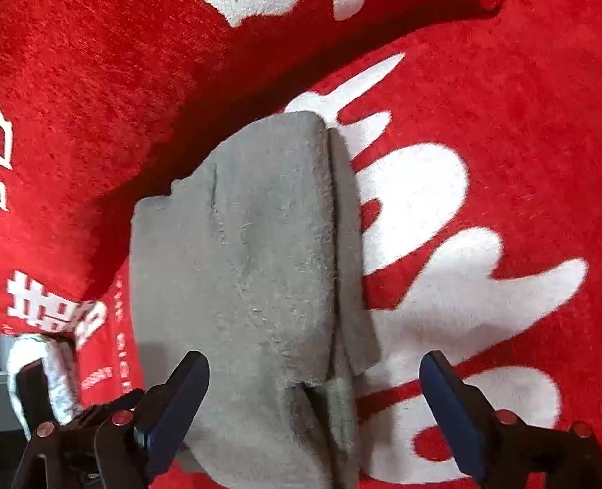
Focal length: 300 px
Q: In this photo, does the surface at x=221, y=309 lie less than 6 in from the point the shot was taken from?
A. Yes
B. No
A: B.
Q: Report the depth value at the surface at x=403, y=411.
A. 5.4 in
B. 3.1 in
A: A.
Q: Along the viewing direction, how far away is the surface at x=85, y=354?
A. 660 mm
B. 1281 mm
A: A.
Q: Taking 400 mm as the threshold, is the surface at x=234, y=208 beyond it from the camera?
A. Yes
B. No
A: B.
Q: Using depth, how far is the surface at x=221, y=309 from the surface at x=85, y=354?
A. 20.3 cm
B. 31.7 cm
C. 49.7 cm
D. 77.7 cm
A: D.
